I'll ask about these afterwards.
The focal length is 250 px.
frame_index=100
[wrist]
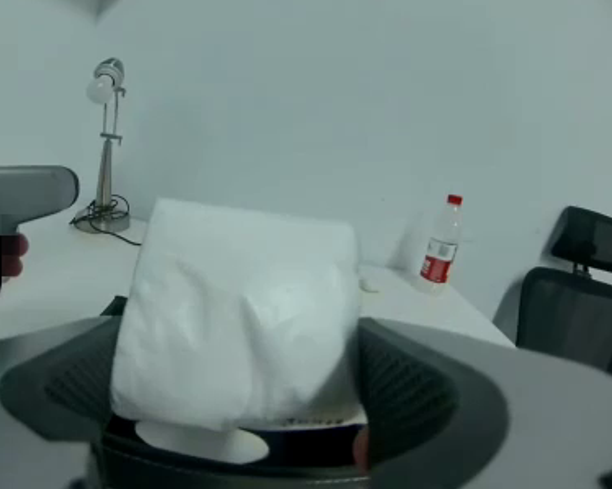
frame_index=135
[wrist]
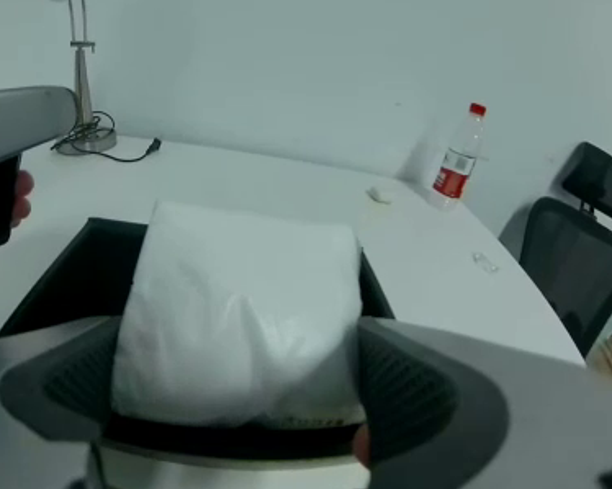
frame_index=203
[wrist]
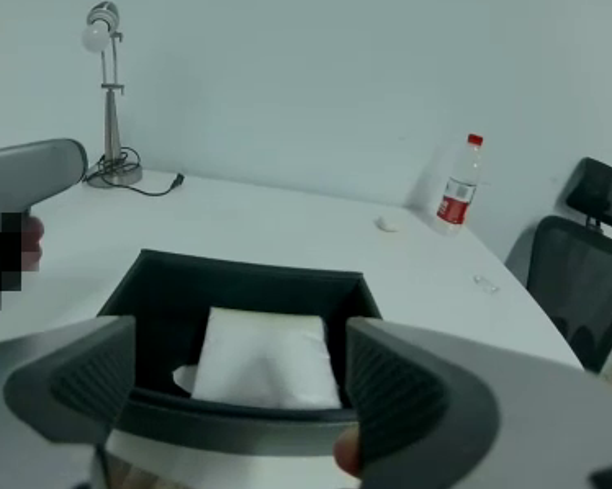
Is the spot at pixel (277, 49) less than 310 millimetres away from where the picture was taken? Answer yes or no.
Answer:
no
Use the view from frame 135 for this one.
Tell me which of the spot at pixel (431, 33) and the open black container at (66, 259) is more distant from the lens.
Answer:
the spot at pixel (431, 33)
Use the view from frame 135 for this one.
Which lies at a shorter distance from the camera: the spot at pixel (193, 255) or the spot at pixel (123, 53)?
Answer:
the spot at pixel (193, 255)
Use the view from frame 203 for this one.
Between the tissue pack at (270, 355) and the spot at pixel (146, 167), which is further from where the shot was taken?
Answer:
the spot at pixel (146, 167)
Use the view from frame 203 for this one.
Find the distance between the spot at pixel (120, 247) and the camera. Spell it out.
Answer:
three hundred twenty-four millimetres
